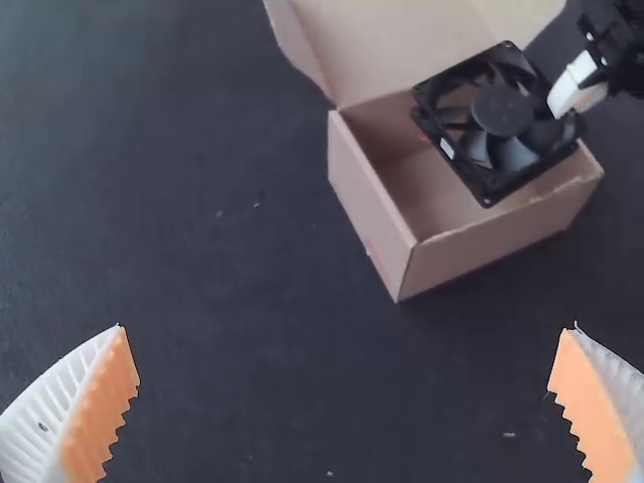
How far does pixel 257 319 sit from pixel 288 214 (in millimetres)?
95

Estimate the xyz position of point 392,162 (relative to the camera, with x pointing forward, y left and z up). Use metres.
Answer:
(0.486, -0.040, 0.078)

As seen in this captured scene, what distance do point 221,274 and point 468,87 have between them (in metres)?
0.24

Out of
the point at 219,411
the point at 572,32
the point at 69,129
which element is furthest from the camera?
the point at 572,32

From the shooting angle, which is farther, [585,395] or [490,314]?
[490,314]

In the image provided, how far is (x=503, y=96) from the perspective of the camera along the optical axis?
34.1 cm

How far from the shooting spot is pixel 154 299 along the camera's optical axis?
416 mm

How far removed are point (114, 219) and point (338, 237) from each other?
7.81 inches

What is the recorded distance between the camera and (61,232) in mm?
441

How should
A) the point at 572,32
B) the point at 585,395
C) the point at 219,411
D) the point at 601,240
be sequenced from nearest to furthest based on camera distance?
the point at 585,395, the point at 219,411, the point at 601,240, the point at 572,32

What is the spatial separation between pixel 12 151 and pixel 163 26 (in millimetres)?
234

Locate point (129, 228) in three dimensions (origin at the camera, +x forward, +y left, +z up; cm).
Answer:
(44.5, 18.7, 1.9)

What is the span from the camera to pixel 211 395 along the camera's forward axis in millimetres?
382

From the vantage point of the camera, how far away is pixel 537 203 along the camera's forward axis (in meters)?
0.38

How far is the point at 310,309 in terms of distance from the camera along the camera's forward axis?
16.47 inches

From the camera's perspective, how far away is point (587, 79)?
0.30 metres

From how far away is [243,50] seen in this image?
1.822 feet

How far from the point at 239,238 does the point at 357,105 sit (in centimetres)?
14.3

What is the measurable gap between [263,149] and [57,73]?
0.982 ft

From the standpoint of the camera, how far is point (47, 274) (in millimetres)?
421

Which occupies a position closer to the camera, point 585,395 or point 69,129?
point 585,395

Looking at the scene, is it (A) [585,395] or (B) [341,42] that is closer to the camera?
(A) [585,395]

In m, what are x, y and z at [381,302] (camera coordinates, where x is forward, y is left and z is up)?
(0.424, -0.026, -0.039)
